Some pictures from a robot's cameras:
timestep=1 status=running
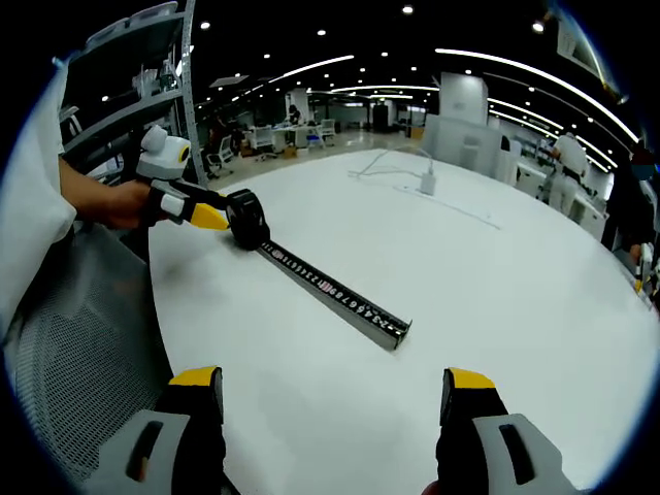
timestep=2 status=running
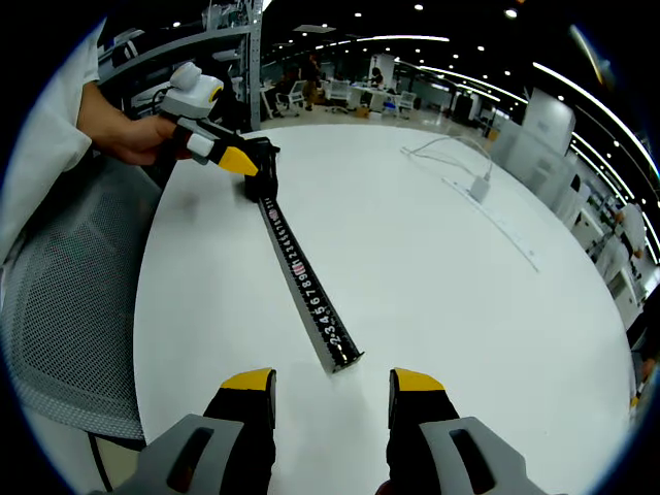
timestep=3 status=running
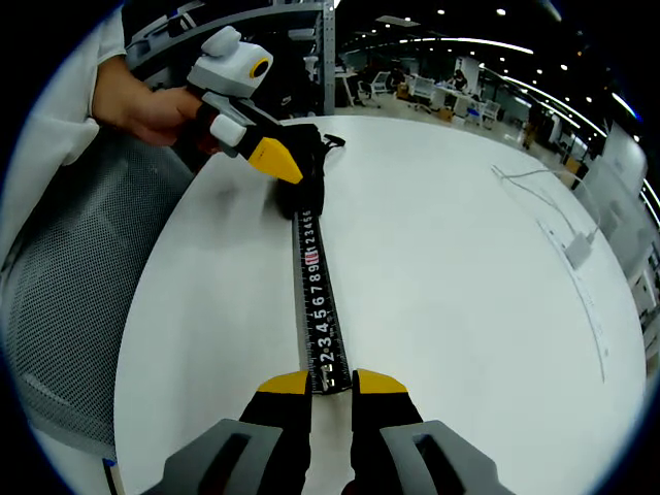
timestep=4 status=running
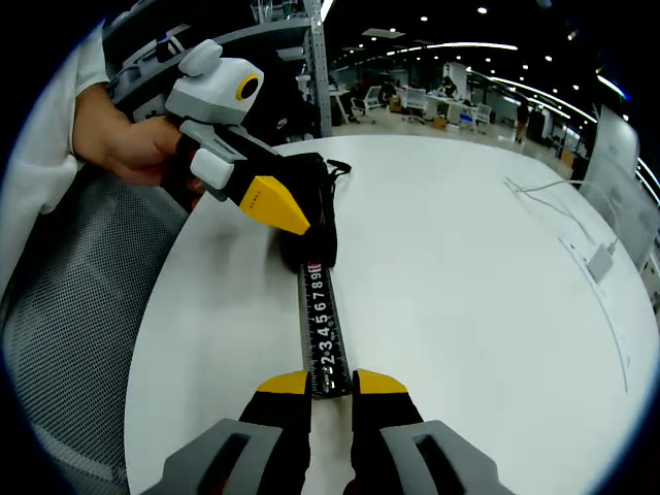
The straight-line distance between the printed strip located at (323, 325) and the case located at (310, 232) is 2.8 inches.
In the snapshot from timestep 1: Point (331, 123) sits 170.0 inches from the camera.
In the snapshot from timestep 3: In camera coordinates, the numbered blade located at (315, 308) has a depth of 5.4 inches.
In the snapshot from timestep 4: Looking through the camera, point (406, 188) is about 11.1 inches away.
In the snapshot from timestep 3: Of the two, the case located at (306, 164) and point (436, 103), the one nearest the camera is the case located at (306, 164).
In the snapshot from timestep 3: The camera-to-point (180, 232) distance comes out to 8.4 inches.
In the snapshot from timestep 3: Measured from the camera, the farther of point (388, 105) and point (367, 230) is point (388, 105).
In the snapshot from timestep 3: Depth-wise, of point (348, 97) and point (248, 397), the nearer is point (248, 397).
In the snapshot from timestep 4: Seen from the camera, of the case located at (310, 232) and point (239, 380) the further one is the case located at (310, 232).
